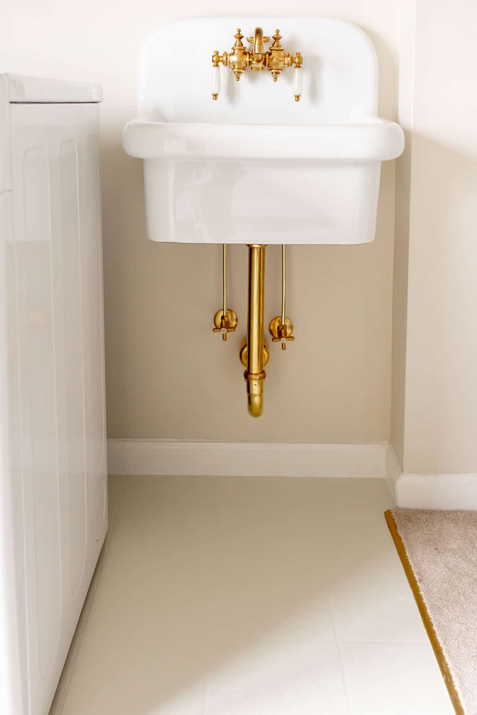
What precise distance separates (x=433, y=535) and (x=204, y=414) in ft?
2.08

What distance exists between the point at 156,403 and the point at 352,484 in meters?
0.54

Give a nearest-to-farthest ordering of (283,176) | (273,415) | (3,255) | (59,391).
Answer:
(3,255), (59,391), (283,176), (273,415)

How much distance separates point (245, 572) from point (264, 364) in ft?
1.71

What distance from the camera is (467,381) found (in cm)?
172

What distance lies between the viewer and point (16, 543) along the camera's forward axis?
0.89 meters

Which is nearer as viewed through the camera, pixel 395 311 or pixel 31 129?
pixel 31 129

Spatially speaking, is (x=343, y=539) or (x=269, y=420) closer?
(x=343, y=539)

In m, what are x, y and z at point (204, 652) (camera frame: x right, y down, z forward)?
(-0.06, 0.49, 1.25)

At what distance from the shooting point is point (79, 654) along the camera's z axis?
4.13 feet

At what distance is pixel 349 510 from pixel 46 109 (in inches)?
45.1

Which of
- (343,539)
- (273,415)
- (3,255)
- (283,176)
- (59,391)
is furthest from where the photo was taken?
(273,415)

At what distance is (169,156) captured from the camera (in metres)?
1.32

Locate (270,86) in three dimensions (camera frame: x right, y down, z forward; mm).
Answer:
(73, -616, 1711)

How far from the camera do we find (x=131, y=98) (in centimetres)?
175

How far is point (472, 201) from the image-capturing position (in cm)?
164

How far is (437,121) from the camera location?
63.6 inches

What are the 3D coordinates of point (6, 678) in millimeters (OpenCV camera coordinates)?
(-280, 388, 911)

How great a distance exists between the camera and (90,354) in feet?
4.50

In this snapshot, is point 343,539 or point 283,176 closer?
point 283,176

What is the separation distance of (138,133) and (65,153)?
22 centimetres

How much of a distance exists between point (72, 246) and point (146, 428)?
2.70 ft

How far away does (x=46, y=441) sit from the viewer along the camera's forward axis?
1.04 meters
